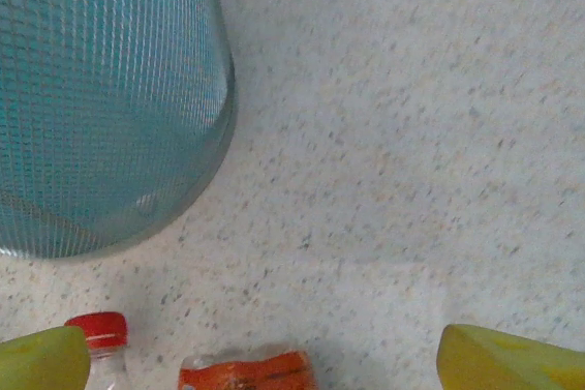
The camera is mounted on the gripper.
Q: To slide the bin located at column 69, row 98 toward the centre of the photo, which side of it should you push on, left or right?
A: Left.
Q: Which side of the image centre has room free of the red-capped bottle located at column 100, row 340, right or left?
A: Right.
